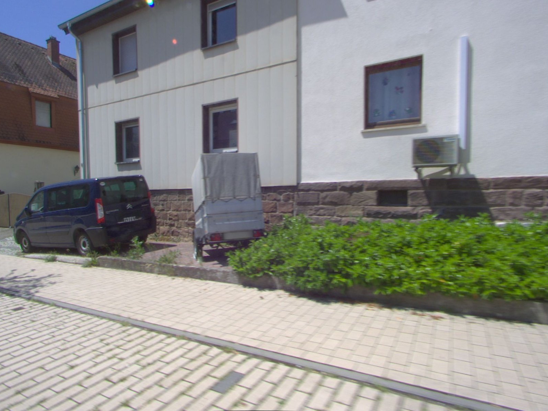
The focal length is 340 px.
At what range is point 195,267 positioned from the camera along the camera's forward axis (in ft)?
20.1

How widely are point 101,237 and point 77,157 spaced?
46.6 feet

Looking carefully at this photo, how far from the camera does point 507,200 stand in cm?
631

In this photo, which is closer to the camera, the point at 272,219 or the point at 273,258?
the point at 273,258

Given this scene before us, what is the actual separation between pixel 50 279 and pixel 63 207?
250 cm

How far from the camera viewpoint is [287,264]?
5220 mm

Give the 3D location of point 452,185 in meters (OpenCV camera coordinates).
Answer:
(3.40, -0.36, 6.67)

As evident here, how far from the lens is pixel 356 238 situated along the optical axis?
6.00 m

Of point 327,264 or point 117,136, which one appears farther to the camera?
point 117,136

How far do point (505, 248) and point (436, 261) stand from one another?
2.82ft

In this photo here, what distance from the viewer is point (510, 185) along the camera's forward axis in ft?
20.6

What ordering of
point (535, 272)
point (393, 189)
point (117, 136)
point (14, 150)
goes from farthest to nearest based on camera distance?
point (14, 150), point (117, 136), point (393, 189), point (535, 272)

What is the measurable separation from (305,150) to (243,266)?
11.8 feet

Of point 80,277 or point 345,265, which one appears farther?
point 80,277

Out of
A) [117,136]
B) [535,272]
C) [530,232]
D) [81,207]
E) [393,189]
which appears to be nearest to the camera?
[535,272]

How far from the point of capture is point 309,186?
8.00 m

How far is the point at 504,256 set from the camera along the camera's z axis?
4.37m

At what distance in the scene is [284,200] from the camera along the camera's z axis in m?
8.31

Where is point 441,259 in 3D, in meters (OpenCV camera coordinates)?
(2.13, 0.66, 4.43)

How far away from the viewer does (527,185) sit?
242 inches

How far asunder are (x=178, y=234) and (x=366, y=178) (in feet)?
18.5

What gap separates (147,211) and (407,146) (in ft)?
21.4

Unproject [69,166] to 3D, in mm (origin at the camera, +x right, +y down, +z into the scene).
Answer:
(-11859, -2159, 18849)
